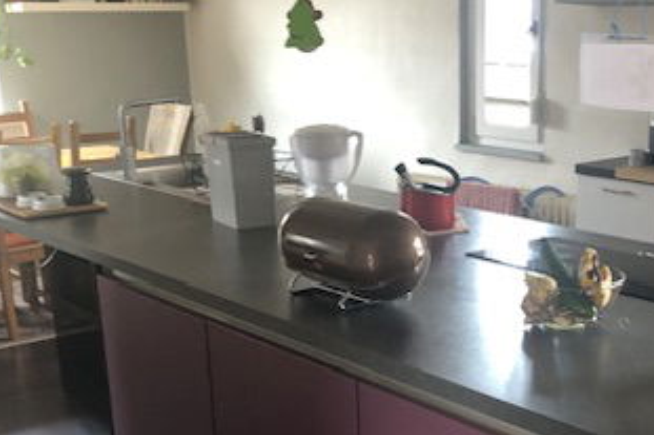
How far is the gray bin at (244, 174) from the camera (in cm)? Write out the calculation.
Edges: (240, 130), (240, 231)
Real size ≈ 31.1 cm
Size in the image = 231 − 130 = 101 px
Focal length ≈ 1090 px
Distance from the camera = focal length × real size ÷ size in the image = 1090 × 31.1 ÷ 101 = 335.6 cm
